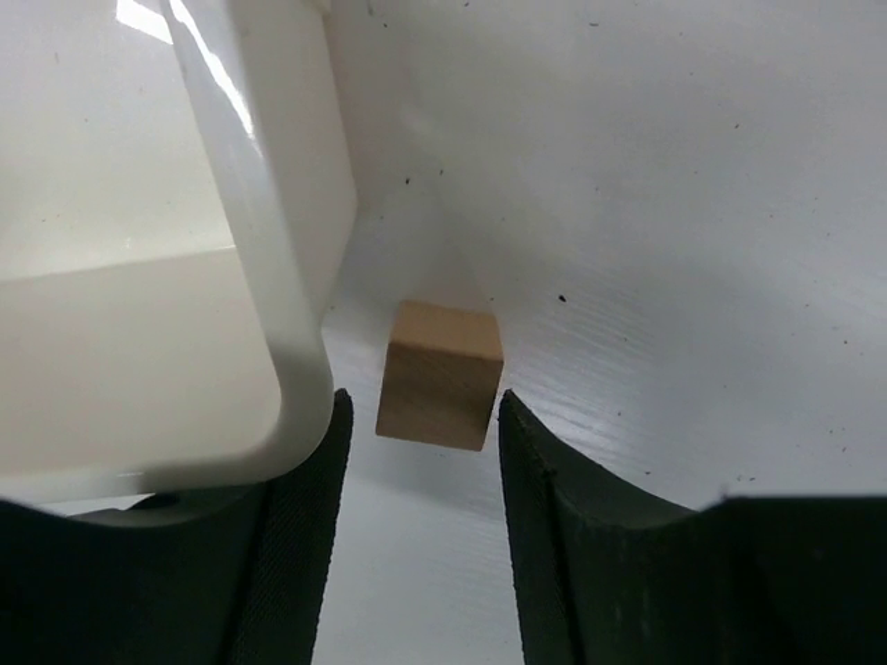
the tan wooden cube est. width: 0.029 meters
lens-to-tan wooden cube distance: 0.138 meters
